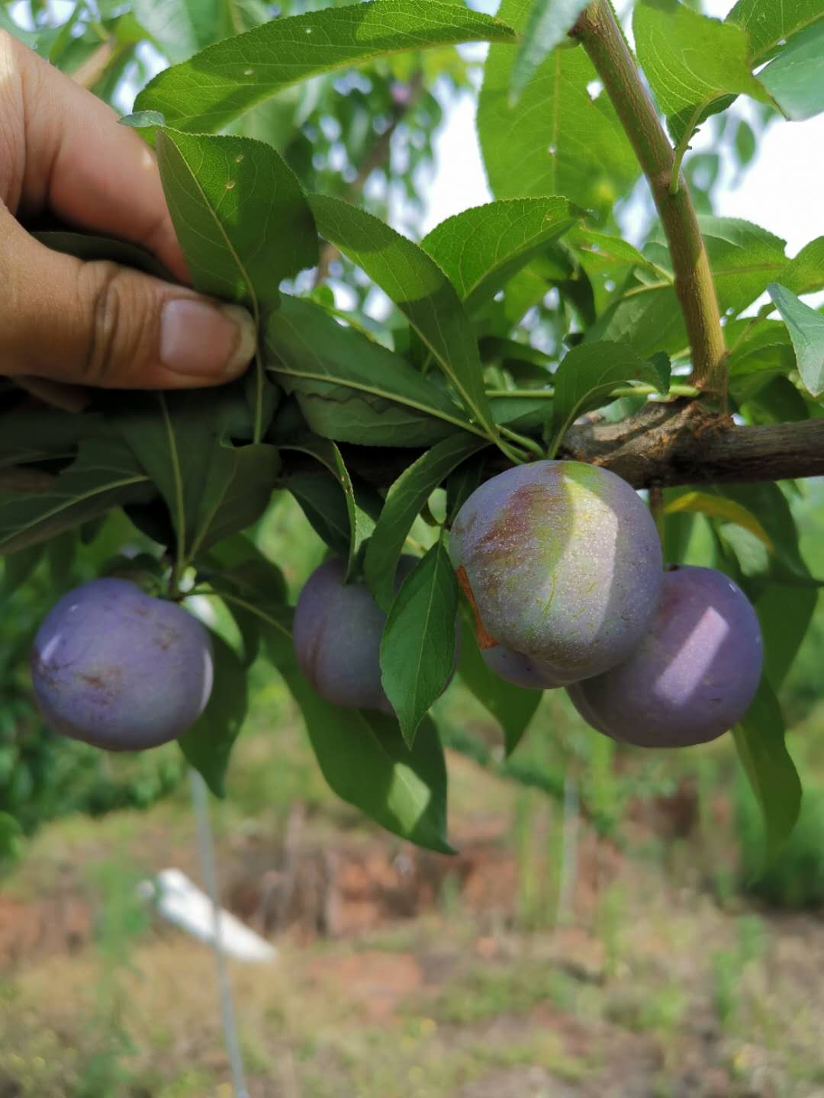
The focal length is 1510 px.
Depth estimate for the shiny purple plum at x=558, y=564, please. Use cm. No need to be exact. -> The camera is 29 cm from the shiny purple plum at x=558, y=564.
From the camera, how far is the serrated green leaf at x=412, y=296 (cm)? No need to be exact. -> Somewhere near 32 cm.
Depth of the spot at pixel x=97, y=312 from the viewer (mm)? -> Maybe 359 mm.
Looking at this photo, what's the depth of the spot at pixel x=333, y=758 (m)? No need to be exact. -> It's roughly 0.39 m from the lens.
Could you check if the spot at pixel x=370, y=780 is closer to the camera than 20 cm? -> no
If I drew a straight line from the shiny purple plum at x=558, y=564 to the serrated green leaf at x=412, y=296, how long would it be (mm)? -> Just about 71 mm.
